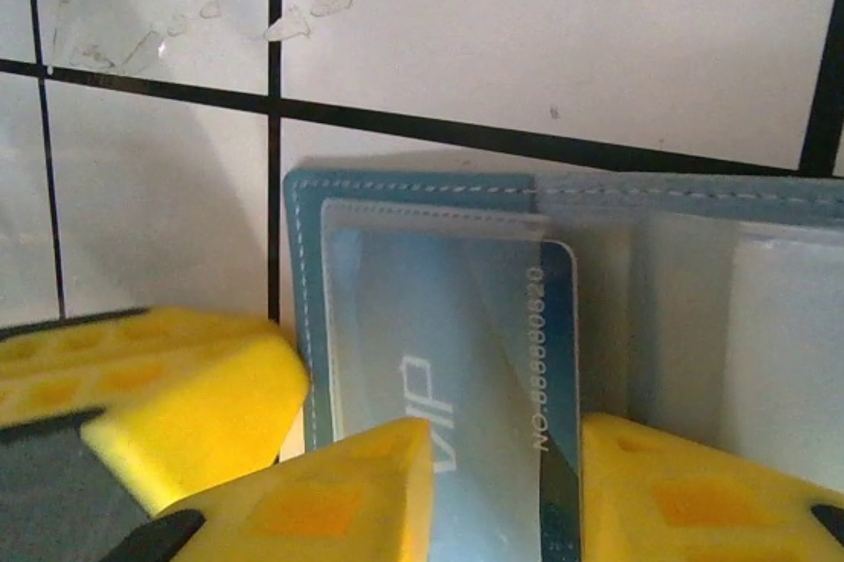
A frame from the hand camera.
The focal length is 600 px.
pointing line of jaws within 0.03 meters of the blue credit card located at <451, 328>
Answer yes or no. Yes.
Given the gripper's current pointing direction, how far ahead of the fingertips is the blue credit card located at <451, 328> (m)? Around 0.013 meters forward.
